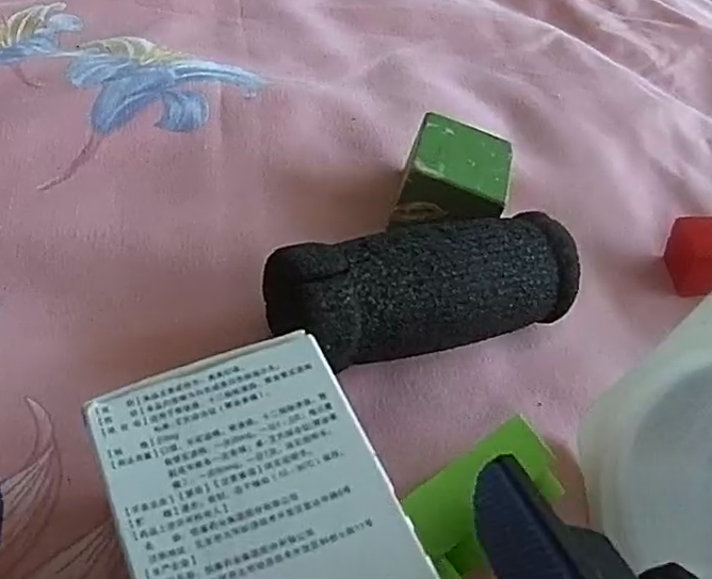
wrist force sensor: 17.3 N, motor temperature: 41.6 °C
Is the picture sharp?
No, it's somewhat soft, with blurry small text
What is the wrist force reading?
17.3 N
Which one's nearer, pixel 585,338 or the box at 258,525?
box at 258,525
What's the depth to pixel 159,172, in centimetres? Number only.
19
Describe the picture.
A dark gripper tip reaches over a pink floral cloth holding a black textured roll, a green block, a red block, a bright green object, a white box with printed text and a translucent white container.
The box at 258,525 to pixel 191,164, how far, in centimetres? Number only.
13
Is pixel 342,285 nearer to the camera than pixel 191,164, or the other way round?
pixel 342,285
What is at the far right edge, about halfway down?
A red block
